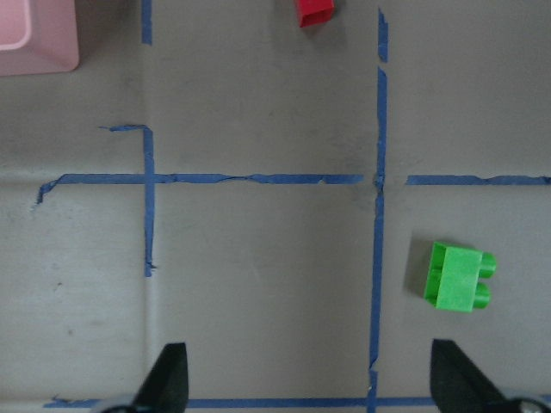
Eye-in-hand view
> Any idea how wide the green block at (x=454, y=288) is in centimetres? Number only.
5.6
